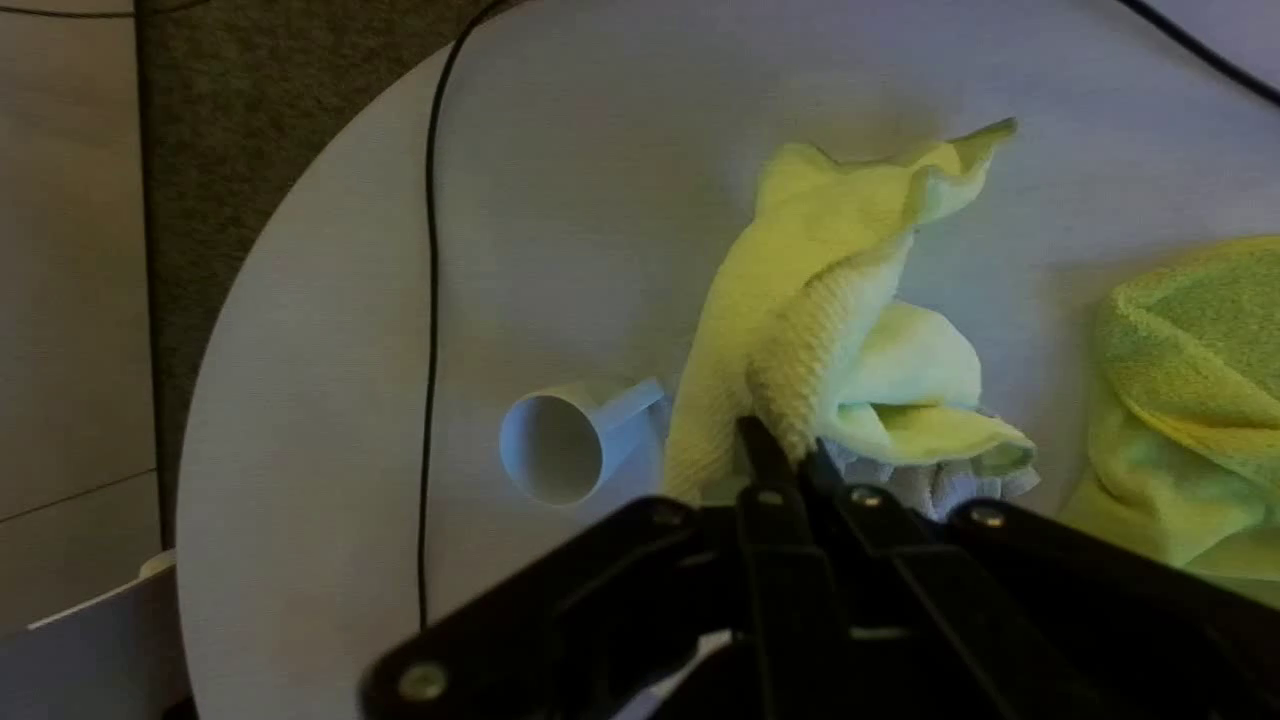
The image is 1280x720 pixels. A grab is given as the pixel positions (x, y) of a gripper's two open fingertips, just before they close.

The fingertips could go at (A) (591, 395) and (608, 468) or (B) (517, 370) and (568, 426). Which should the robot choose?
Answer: B

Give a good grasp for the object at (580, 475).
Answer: [[550, 377], [614, 479]]

